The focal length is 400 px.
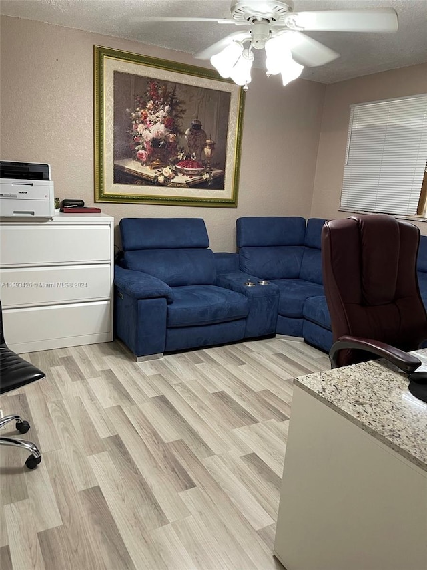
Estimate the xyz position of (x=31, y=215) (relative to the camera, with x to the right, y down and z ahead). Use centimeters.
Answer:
(-123, -47, 269)

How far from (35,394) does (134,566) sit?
4.41 feet

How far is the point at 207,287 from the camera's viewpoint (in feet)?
11.5

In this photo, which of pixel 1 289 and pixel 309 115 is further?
pixel 309 115

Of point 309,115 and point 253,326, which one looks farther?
point 309,115

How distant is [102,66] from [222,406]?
2788mm

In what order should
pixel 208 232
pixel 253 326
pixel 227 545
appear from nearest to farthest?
1. pixel 227 545
2. pixel 253 326
3. pixel 208 232

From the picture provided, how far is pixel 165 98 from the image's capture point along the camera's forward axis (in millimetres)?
3521

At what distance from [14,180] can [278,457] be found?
7.62 ft

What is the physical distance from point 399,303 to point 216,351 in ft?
5.47

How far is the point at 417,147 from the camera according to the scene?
3506 mm

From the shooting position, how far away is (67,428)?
2109 millimetres

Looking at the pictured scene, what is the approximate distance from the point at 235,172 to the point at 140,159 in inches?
39.5

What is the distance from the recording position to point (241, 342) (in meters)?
3.45

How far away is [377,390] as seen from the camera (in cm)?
123

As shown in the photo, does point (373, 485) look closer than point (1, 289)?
Yes

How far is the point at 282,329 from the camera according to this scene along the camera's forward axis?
354 cm

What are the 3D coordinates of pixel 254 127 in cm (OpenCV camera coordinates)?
(42, -159, 404)

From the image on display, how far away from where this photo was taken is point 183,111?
3.62 metres

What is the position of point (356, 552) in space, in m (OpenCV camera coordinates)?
(0.40, 0.74, 1.10)

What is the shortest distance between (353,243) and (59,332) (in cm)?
228

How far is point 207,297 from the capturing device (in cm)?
316

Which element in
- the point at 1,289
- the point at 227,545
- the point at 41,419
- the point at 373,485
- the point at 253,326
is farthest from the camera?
the point at 253,326
